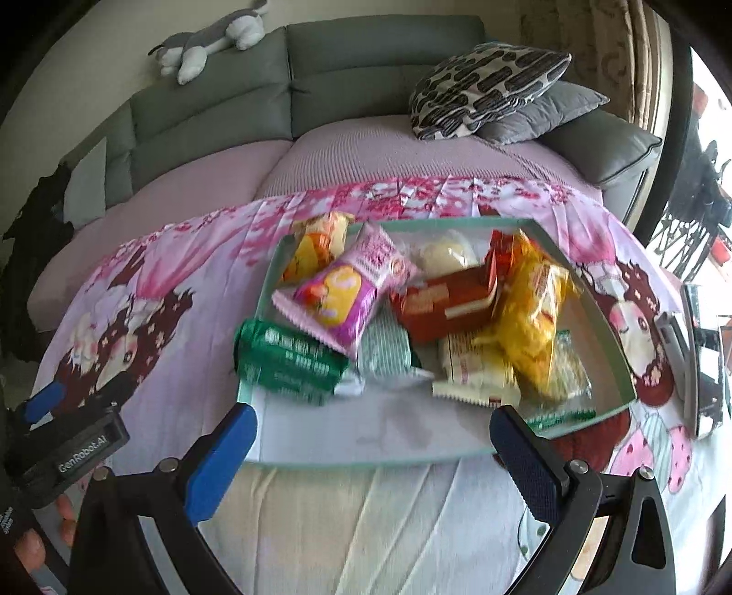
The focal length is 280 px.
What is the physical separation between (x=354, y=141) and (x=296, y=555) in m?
0.687

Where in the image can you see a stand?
(672, 353)

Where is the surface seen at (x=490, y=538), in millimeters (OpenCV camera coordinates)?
(74, 134, 125)

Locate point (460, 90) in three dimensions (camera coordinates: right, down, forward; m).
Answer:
(0.188, -0.491, 0.419)

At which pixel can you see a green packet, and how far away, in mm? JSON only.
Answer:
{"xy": [283, 361], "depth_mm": 167}

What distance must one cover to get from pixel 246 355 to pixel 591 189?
2.385ft

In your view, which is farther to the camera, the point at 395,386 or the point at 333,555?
the point at 395,386

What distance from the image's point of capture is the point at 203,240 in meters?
0.356

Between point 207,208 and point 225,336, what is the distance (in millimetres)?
395

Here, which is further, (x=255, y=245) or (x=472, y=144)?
(x=472, y=144)

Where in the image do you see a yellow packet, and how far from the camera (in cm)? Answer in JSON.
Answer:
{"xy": [530, 306], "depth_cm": 15.3}

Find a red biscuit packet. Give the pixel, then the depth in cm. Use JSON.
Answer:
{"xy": [444, 301], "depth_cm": 17.0}

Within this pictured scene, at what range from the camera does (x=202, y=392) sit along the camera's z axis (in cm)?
21.0

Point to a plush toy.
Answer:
(206, 41)

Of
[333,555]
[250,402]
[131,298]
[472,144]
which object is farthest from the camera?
[472,144]

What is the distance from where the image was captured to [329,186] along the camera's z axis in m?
0.406

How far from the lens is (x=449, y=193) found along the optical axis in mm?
368

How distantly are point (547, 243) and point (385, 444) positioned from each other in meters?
0.259

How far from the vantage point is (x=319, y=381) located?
179 millimetres

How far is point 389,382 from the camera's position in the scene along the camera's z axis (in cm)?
19.1

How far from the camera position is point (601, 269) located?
0.814 ft

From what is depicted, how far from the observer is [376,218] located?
0.332 metres

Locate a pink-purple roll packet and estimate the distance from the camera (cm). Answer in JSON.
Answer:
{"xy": [348, 286], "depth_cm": 17.0}
